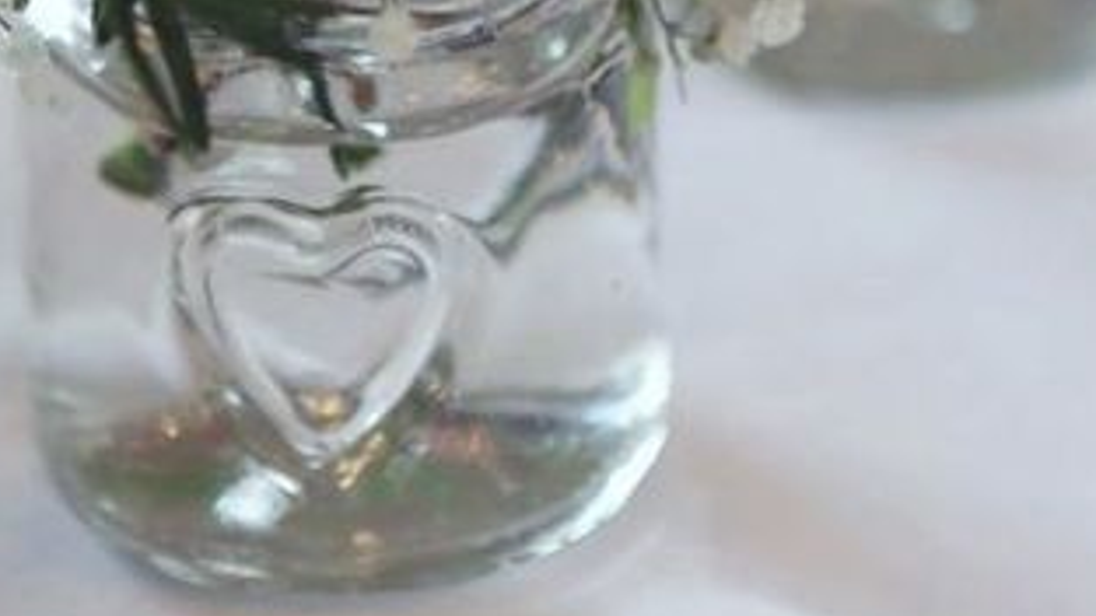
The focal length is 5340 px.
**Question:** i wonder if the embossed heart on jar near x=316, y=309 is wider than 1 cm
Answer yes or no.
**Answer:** yes

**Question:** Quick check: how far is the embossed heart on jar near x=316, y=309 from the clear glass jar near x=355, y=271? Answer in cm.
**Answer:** 0.6

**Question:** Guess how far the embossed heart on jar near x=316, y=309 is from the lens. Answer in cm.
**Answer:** 54.2

